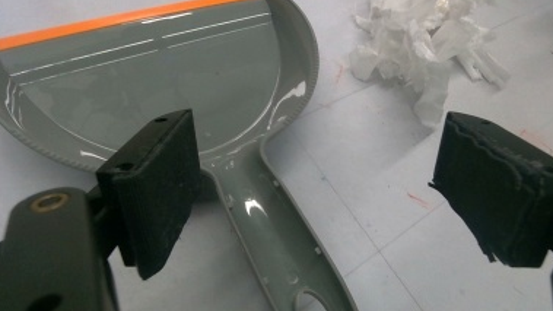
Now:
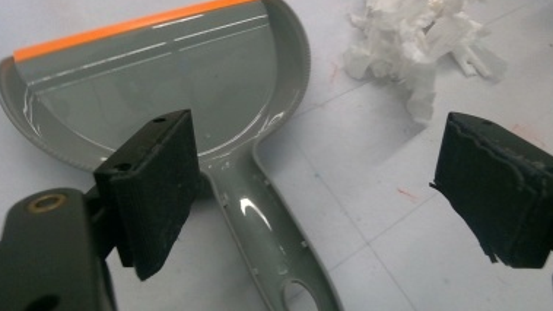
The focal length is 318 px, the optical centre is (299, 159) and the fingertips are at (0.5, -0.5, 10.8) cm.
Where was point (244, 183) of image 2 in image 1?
[250, 183]
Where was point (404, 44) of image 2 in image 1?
[415, 43]
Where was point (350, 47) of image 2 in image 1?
[357, 47]
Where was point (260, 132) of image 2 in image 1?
[267, 129]
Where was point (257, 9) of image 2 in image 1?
[259, 7]
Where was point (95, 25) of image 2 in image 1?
[86, 17]
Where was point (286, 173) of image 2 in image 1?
[292, 175]
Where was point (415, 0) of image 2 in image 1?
[424, 0]
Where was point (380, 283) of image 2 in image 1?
[394, 295]
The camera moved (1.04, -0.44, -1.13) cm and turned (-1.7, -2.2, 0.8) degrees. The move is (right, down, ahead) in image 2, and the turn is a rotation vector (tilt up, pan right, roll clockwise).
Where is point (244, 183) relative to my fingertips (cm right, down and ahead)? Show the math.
In image 1: (250, 183)
Lens distortion: small
With the camera's turn undone = (250, 183) rotated by (1.7, 2.2, -0.8) degrees = (263, 174)
Disparity in x = 263 - 244 = 19 px
Pixels from centre = 263 - 299 = -36 px
Depth = (focal length * move right - pixels from centre * move ahead) / disparity = (318 * 1.04 - (-36) * (-1.13)) / 19 = (330.72 - 40.68) / 19 = 290.04 / 19 = 15.3 cm
Right of the camera = (x - centre x) * depth / focal length = (244 - 299) * 15.3 / 318 = -2.6 cm
Down from the camera = (y - centre y) * depth / focal length = (183 - 159) * 15.3 / 318 = 1.2 cm
From the fingertips = (right, down, depth) - fingertips = (-2.6, 1.2, 15.3) - (0.5, -0.5, 10.8) = (-3.1, 1.7, 4.5) cm
Between the fingers? no
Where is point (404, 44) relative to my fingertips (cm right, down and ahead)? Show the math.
In image 1: (415, 43)
Lens distortion: small
With the camera's turn undone = (415, 43) rotated by (1.7, 2.2, -0.8) degrees = (429, 29)
Disparity in x = 429 - 404 = 25 px
Pixels from centre = 429 - 299 = 130 px
Depth = (focal length * move right - pixels from centre * move ahead) / disparity = (318 * 1.04 - 130 * (-1.13)) / 25 = (330.72 - (-146.9)) / 25 = 477.62 / 25 = 19.1 cm
Right of the camera = (x - centre x) * depth / focal length = (404 - 299) * 19.1 / 318 = 6.3 cm
Down from the camera = (y - centre y) * depth / focal length = (44 - 159) * 19.1 / 318 = -6.9 cm
From the fingertips = (right, down, depth) - fingertips = (6.3, -6.9, 19.1) - (0.5, -0.5, 10.8) = (5.8, -6.4, 8.3) cm
Between the fingers? no
